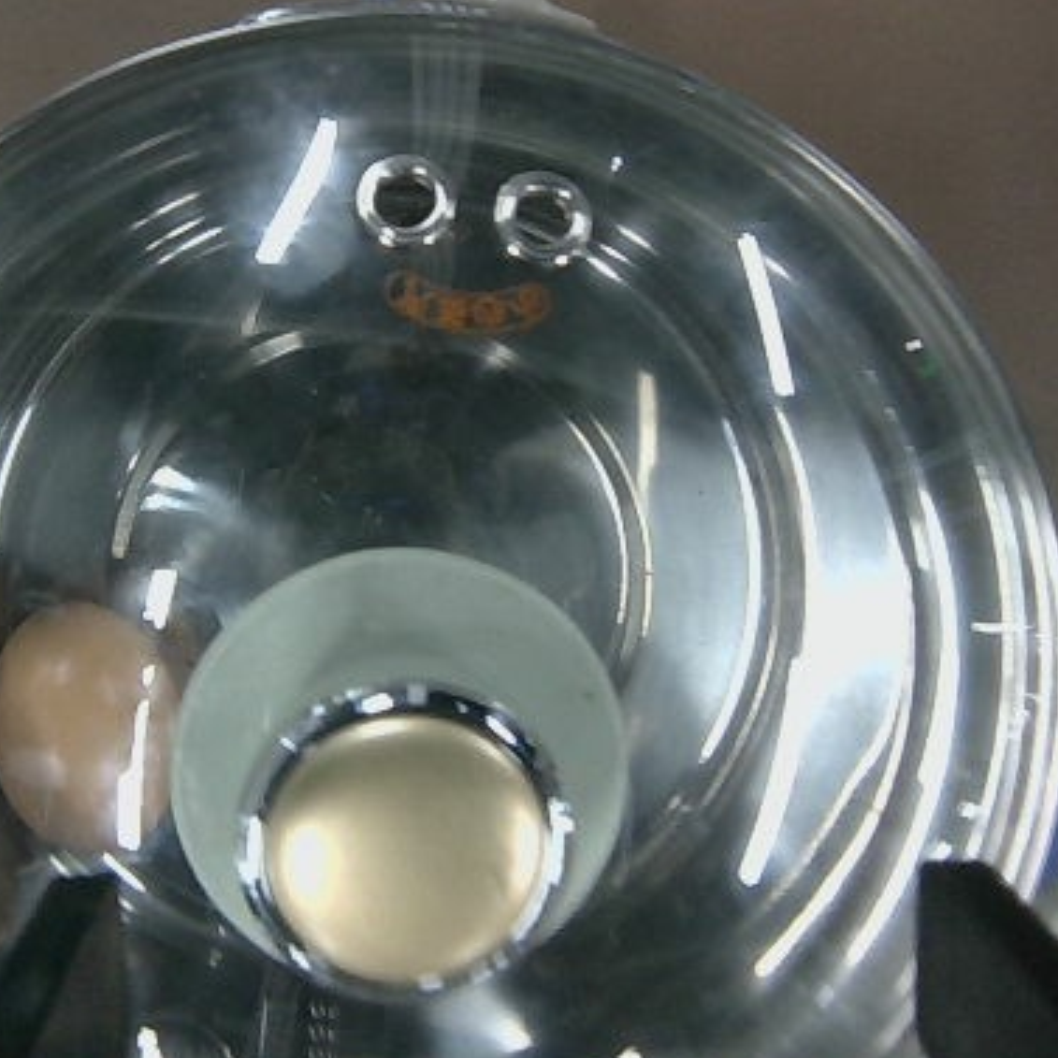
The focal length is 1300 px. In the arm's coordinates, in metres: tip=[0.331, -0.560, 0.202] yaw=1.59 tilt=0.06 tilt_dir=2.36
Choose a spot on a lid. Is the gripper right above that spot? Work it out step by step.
Lid: pixel (411, 408)
Spot straight below the gripper: (504, 874)
Error right in the picture: about -0.007 m
Error up in the picture: about 0.055 m
Picture right, in the arm's axes = (cos(yaw), sin(yaw)) = (cos(1.59), sin(1.59)) = (-0.019, 1.000)
Picture up, in the arm's axes = (-sin(yaw), cos(yaw)) = (-1.000, -0.019)
Move = error right * picture right + error up * picture up = -0.007 * (-0.019, 1.000) + 0.055 * (-1.000, -0.019) = (-0.055, -0.008) m
New position = tip + move = (0.331, -0.560) + (-0.055, -0.008) = (0.276, -0.568) m
Distance to move = sqrt((-0.055)^2 + (-0.008)^2) = 0.056 m
Lined up (within 0.02 m)? 0.056 >= 0.02, so no
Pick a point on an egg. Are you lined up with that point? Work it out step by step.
Egg: pixel (79, 725)
Spot straight below the gripper: (504, 874)
Error right in the picture: about -0.079 m
Error up in the picture: about -0.010 m (measured in the arm's xy plane; from this camera angle, the point appears above the landing spot)
Picture right, in the arm's axes = (cos(yaw), sin(yaw)) = (cos(1.59), sin(1.59)) = (-0.019, 1.000)
Picture up, in the arm's axes = (-sin(yaw), cos(yaw)) = (-1.000, -0.019)
Move = error right * picture right + error up * picture up = -0.079 * (-0.019, 1.000) + (-0.010) * (-1.000, -0.019) = (0.012, -0.079) m
New position = tip + move = (0.331, -0.560) + (0.012, -0.079) = (0.343, -0.639) m
Distance to move = sqrt(0.012^2 + (-0.079)^2) = 0.080 m
Lined up (within 0.02 m)? 0.080 >= 0.02, so no
